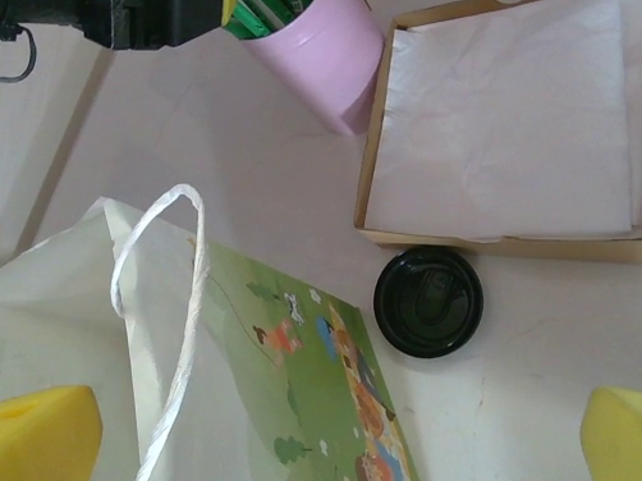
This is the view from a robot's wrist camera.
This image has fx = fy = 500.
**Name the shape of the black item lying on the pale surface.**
Round, like a disc

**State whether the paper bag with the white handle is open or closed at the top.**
Open

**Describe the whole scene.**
A paper bag with a white twisted handle and a green side printed with cartoon figures stands on a pale surface. Nearby are a round black lid, a shallow cardboard box with white paper-like sheets in it, and a pink cup holding green items. Yellow gripper tips show at the lower left and right edges, and a dark device pokes in at the top left.

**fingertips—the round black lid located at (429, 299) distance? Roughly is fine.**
about 328mm

